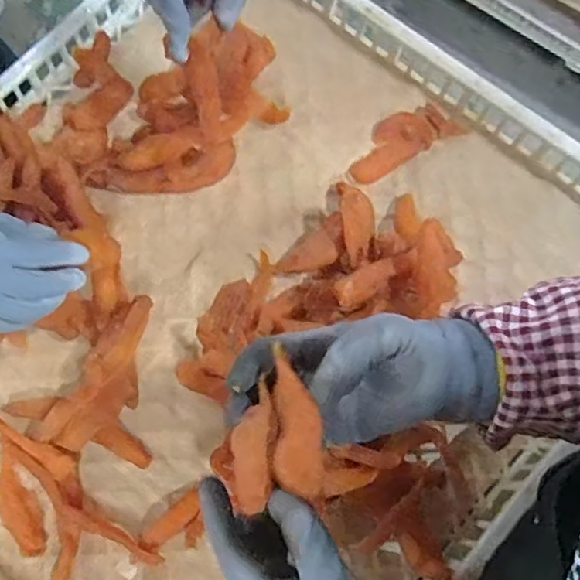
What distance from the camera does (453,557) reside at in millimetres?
469

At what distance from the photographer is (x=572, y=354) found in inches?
13.51

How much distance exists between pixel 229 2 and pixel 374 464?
0.418m

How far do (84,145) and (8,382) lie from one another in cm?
26.5

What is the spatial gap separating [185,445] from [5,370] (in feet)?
0.612

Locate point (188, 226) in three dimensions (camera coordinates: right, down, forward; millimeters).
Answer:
(-108, -62, 574)

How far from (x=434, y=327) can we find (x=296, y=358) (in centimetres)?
9.0

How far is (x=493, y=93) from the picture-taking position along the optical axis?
1.958ft

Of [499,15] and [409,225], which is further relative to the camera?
[499,15]

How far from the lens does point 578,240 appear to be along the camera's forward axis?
58.1 cm

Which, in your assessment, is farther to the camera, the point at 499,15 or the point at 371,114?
the point at 499,15

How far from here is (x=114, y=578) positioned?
0.426m

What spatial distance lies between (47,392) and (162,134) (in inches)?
11.01

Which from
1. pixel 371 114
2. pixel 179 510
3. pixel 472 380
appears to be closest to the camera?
pixel 472 380

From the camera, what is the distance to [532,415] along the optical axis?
344 mm

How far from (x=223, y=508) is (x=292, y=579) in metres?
0.059

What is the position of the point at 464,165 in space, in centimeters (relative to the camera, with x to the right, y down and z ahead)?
(17.4, -12.2, 61.2)

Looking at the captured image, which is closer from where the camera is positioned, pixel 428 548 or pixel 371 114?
pixel 428 548

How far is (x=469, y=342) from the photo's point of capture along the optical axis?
1.205ft

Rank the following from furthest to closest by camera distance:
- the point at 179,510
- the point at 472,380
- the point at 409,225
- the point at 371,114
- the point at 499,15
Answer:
the point at 499,15, the point at 371,114, the point at 409,225, the point at 179,510, the point at 472,380

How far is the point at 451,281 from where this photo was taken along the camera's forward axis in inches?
21.75

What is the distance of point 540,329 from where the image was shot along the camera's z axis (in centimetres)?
35.1

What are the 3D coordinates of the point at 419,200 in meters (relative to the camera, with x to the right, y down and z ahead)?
(0.127, -0.085, 0.597)
